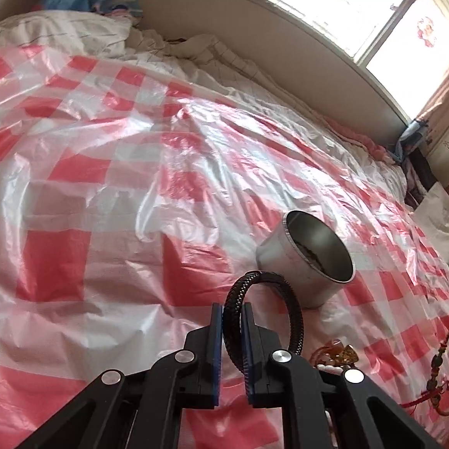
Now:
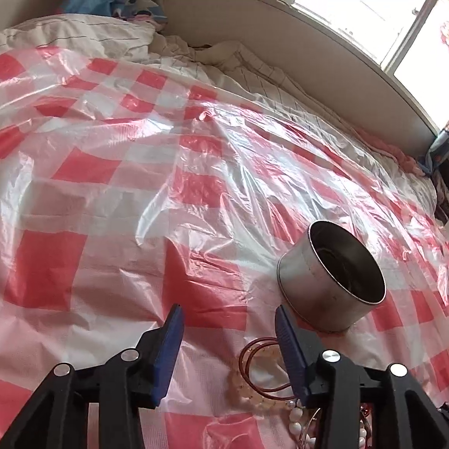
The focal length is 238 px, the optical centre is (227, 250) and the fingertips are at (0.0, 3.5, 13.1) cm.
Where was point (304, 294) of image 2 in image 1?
[281, 275]
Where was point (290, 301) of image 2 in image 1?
[271, 281]
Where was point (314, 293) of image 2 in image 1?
[291, 275]
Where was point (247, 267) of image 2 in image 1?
[232, 253]
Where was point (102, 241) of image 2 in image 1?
[107, 237]
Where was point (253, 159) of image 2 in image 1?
[229, 154]
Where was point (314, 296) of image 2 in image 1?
[291, 277]
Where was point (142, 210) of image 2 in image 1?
[138, 207]
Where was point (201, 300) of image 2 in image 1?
[196, 283]
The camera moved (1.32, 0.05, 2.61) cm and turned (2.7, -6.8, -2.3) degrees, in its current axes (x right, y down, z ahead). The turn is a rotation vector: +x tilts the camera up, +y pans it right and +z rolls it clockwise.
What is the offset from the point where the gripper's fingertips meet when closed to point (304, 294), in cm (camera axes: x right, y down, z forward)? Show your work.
Same point in image 1: (281, 275)
Lens distortion: small
Corrected for the turn = (281, 275) rotated by (-2.7, 6.8, 2.3) degrees = (311, 290)
Parallax in x = 311 − 304 = 7 px, too small to triangulate
Depth by eye ≈ 17.9 cm
Right of the camera ≈ 6.0 cm
Down from the camera ≈ 3.5 cm
Offset = (right, down, depth) − fingertips = (6.0, 3.5, 17.9) − (0.0, 3.5, 13.1) = (6.0, 0.0, 4.8) cm
Between the fingers? no
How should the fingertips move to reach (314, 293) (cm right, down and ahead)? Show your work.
Same point in image 1: (291, 275)
Lens distortion: small
Corrected for the turn = (291, 275) rotated by (-2.7, 6.8, 2.3) degrees = (322, 291)
Parallax in x = 322 − 314 = 8 px, too small to triangulate
Depth by eye ≈ 17.2 cm
Right of the camera ≈ 6.7 cm
Down from the camera ≈ 3.4 cm
Offset = (right, down, depth) − fingertips = (6.7, 3.4, 17.2) − (0.0, 3.5, 13.1) = (6.7, -0.1, 4.1) cm
Between the fingers? no
